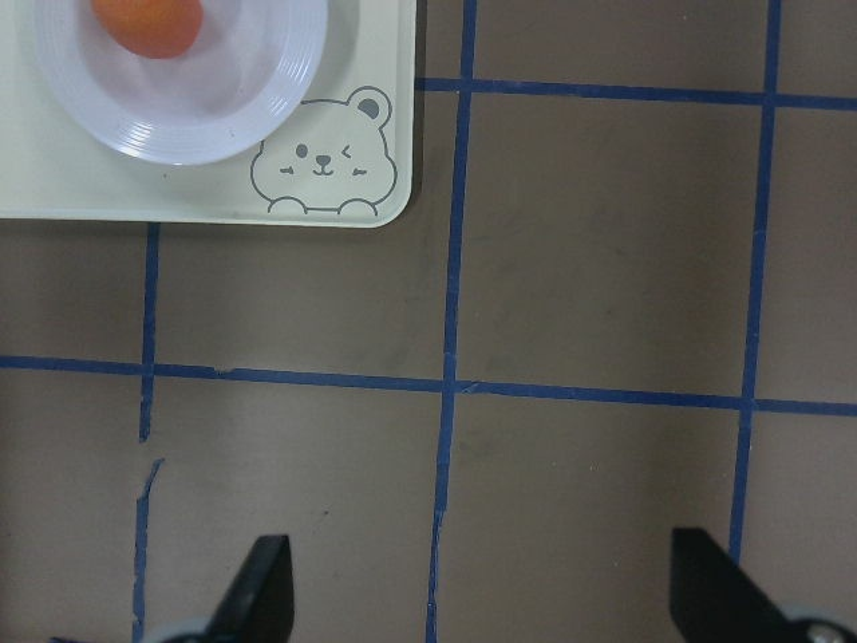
Q1. Is the tray seen at x=338, y=166 at a distance of less than 30cm from the tips of the gripper fingers? Return a boolean.
A1. False

